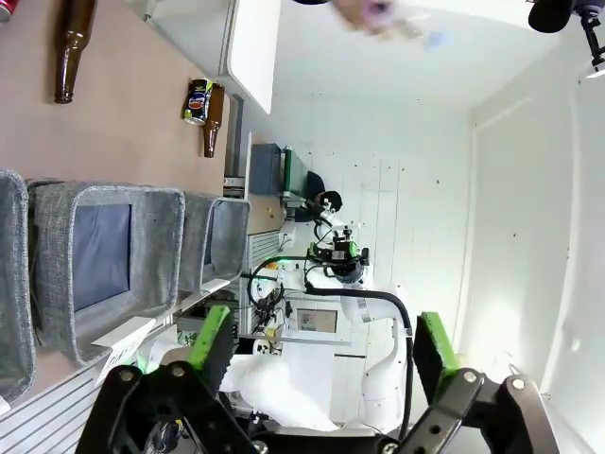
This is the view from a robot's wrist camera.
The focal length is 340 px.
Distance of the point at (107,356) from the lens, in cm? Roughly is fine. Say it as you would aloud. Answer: Forty-one centimetres.
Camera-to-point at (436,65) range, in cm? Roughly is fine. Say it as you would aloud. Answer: Two hundred forty centimetres.
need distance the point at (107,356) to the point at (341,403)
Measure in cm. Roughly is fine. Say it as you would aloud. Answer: Three hundred forty-two centimetres.
